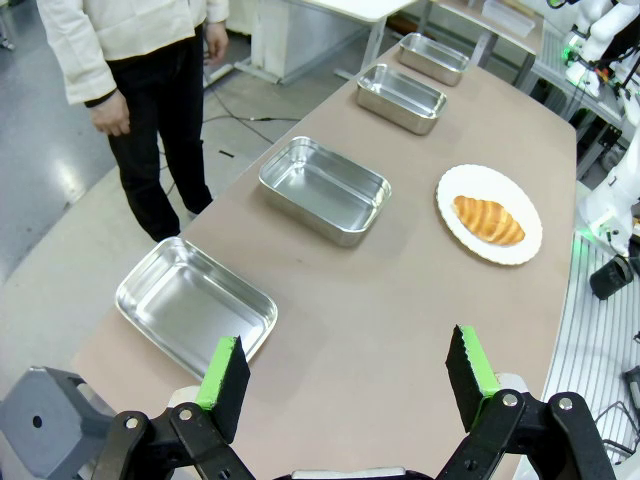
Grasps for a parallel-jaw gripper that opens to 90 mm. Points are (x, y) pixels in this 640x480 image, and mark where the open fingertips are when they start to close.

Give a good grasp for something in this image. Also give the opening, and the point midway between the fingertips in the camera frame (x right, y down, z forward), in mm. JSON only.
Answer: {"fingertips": [[356, 216], [384, 232]], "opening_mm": 50, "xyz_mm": [77, -32, 553]}

